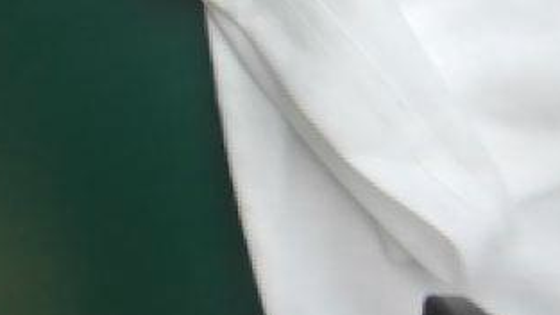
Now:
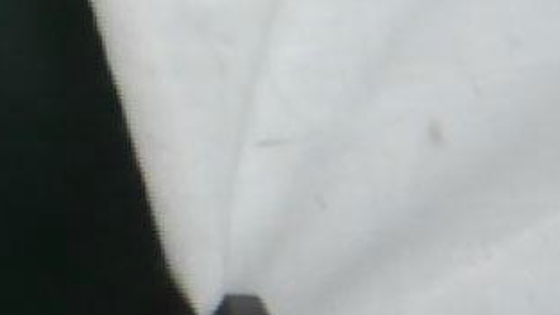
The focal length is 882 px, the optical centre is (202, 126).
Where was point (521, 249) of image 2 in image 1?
out of view
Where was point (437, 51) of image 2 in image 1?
out of view
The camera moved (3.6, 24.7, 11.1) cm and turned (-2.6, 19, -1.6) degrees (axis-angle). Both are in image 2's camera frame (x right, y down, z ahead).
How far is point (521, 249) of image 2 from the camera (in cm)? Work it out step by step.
Same point in image 1: out of view, so can't triangulate
Depth ≈ 19.5 cm
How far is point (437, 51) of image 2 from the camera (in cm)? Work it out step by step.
Same point in image 1: out of view, so can't triangulate
Depth ≈ 18.6 cm
